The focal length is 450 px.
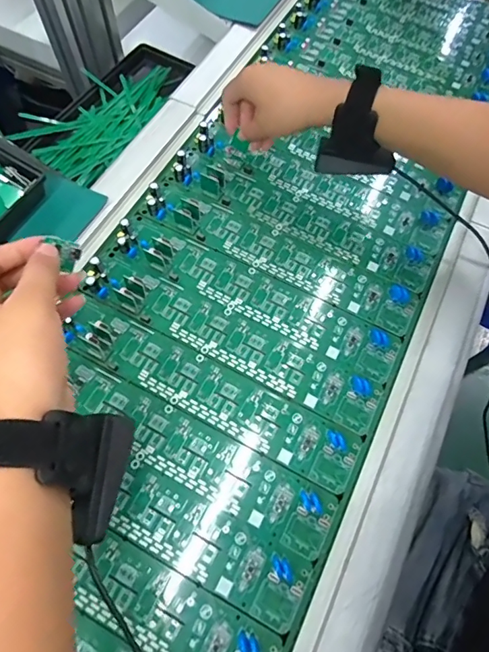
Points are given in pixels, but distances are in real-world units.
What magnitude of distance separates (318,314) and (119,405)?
0.189 metres

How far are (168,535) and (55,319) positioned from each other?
0.608ft

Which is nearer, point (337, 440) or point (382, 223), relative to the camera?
point (337, 440)

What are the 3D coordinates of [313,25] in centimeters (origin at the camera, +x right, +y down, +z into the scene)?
(9.4, -41.0, 58.9)

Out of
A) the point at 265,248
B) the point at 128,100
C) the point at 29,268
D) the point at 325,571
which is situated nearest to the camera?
the point at 29,268

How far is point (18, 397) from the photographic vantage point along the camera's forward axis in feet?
0.746

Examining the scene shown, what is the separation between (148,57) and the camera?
684mm

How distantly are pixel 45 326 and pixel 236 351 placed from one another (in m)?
0.181

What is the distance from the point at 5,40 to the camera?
30.44 inches

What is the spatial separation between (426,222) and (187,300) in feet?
0.850

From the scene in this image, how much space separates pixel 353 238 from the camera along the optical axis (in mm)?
450

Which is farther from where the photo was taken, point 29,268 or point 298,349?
point 298,349

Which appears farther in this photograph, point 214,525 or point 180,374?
point 180,374

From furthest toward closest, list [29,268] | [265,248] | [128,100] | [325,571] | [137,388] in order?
[128,100]
[265,248]
[137,388]
[325,571]
[29,268]

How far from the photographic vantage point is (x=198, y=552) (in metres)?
0.340

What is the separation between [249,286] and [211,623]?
26.1 centimetres

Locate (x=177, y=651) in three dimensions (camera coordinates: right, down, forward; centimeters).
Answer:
(-4.4, 21.6, 31.8)

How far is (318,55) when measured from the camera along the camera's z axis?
1.850 feet

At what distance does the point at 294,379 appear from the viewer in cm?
39.0

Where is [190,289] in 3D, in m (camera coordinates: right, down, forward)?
(-0.050, -0.034, 0.423)

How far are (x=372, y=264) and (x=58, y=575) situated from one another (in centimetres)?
35.1

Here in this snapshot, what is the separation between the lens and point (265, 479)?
1.179ft

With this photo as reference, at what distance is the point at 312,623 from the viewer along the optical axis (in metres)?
0.321
